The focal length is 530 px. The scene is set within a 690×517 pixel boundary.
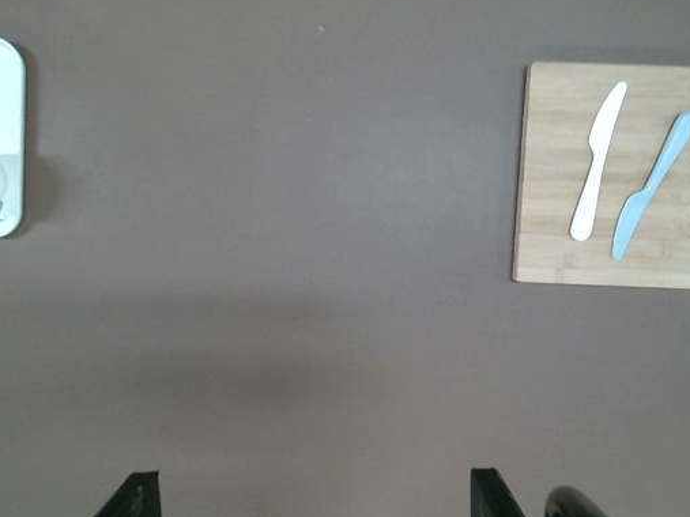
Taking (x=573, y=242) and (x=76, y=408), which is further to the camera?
(x=76, y=408)

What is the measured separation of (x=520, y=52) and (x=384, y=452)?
48.1 centimetres

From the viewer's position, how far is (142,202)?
23.85 inches

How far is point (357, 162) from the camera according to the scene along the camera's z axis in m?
0.60

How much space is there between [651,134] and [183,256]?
538 millimetres

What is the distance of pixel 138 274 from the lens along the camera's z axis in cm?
61.0

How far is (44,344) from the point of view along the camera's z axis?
2.022ft

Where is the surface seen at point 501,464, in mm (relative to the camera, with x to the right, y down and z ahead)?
(186, 246, 611)

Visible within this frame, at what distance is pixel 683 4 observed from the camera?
0.58m

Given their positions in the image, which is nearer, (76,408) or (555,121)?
(555,121)

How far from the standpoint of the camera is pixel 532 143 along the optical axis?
1.905ft

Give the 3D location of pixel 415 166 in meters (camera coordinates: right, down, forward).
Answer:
(0.079, -0.103, 0.597)

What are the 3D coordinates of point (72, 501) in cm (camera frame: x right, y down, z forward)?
(-33.2, 29.6, 62.4)

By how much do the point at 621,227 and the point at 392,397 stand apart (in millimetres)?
320

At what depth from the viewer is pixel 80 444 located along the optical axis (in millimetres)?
621

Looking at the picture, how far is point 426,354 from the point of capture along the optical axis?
60.7 cm

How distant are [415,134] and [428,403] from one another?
31.0 centimetres

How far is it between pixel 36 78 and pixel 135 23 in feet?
0.42

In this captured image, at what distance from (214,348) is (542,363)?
38.3cm

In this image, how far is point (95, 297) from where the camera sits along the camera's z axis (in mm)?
612
